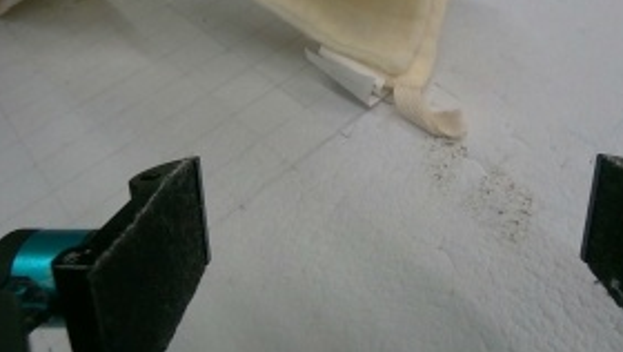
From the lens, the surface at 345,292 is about 14.7 cm away.
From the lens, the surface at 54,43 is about 25.5 cm away.
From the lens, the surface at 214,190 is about 18.0 cm away.
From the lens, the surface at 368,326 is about 14.0 cm away.
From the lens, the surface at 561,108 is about 17.9 cm away.
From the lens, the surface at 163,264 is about 8.2 cm away.
